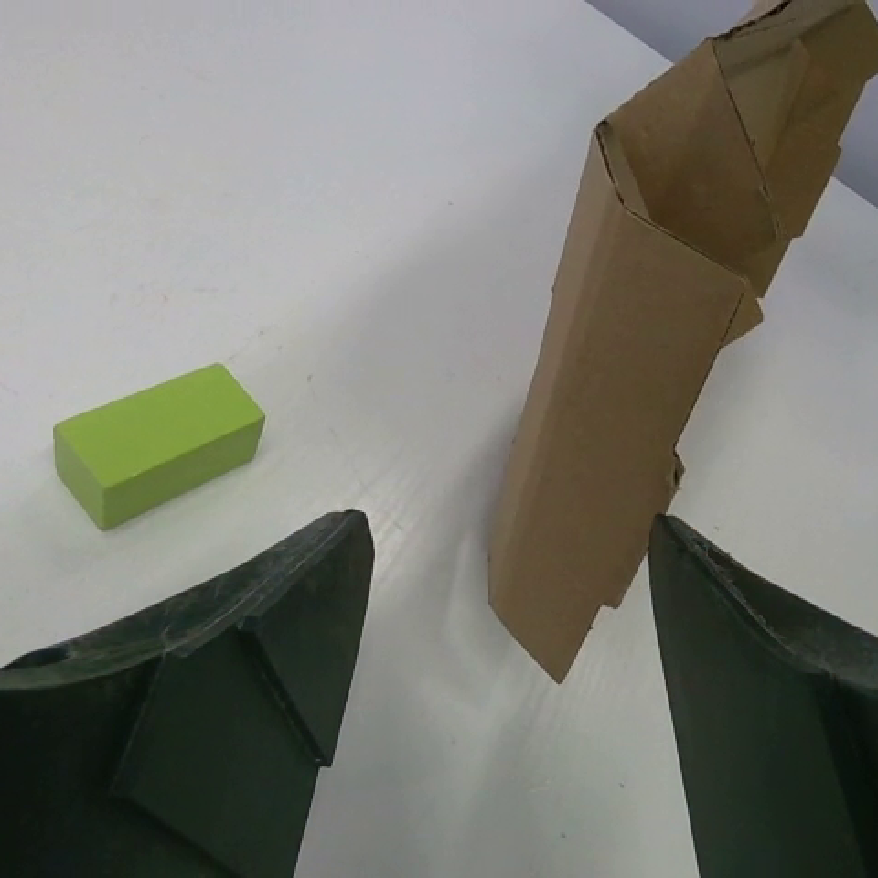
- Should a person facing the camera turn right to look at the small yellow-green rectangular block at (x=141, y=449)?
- Yes
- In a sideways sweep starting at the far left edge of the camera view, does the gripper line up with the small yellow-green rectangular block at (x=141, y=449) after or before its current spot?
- Before
